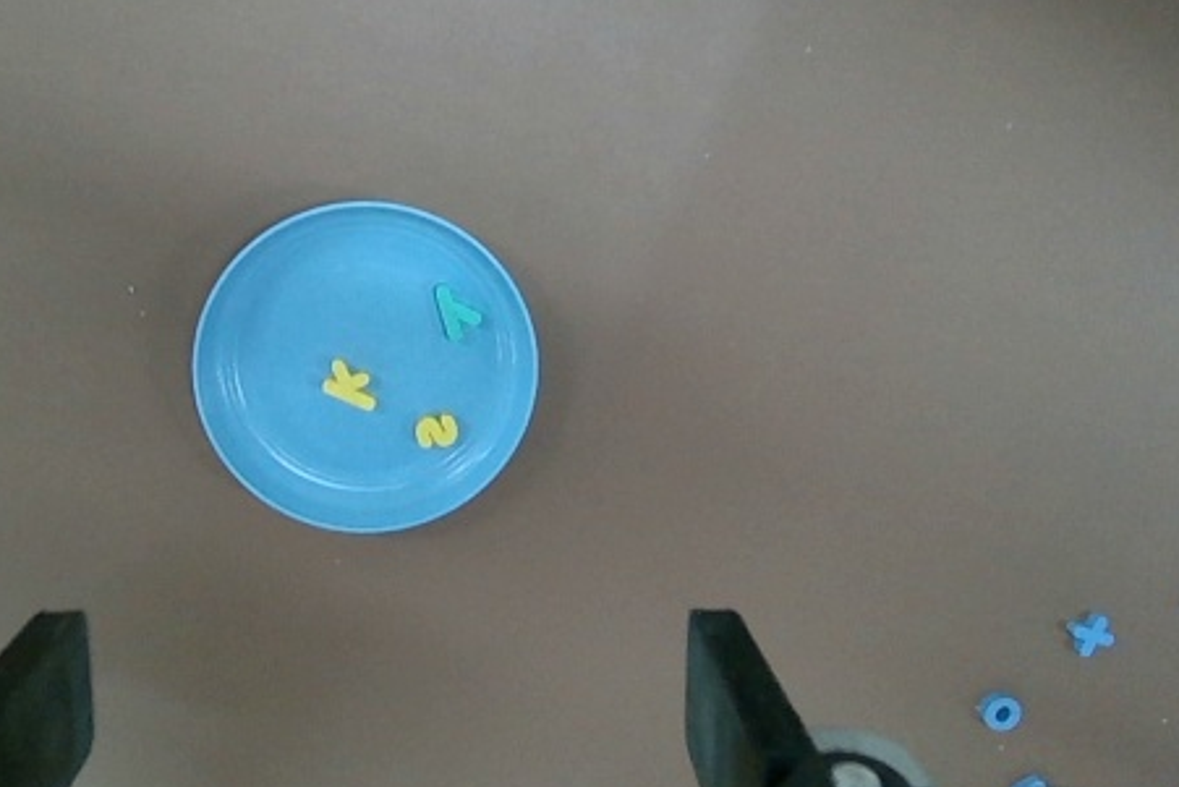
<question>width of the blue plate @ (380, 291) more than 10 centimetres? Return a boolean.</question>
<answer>True</answer>
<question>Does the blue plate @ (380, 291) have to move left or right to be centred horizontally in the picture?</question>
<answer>Right</answer>
